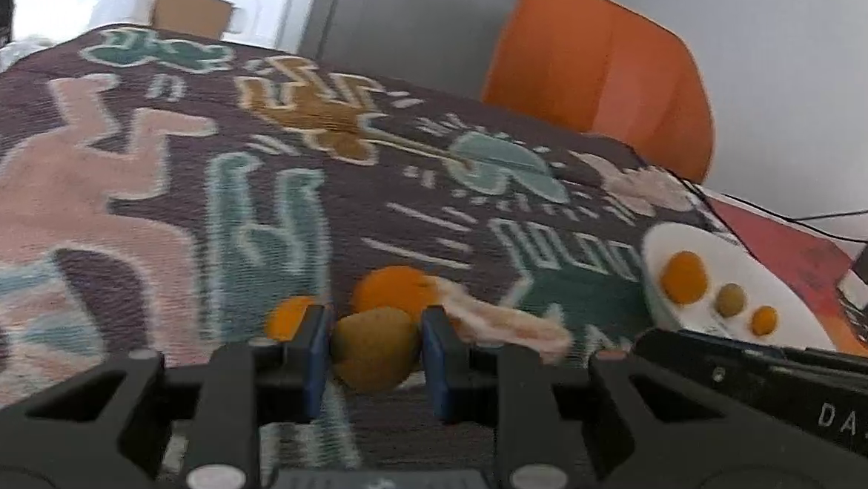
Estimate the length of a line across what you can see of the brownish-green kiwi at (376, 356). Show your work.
Real size ≈ 2.1 cm
Edges: (371, 309), (381, 391)
Apparent size = sqrt((381 - 371)^2 + (391 - 309)^2) = 83 px
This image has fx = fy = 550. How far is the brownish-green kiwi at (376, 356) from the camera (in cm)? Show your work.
Depth = focal length * real size / apparent size = 550 * 2.1 / 83 = 13.9 cm
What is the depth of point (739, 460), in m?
0.054
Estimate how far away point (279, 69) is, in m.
0.480
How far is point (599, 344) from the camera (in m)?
0.295
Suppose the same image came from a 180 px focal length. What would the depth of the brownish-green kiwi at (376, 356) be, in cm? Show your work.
Depth = focal length * real size / apparent size = 180 * 2.1 / 83 = 4.6 cm
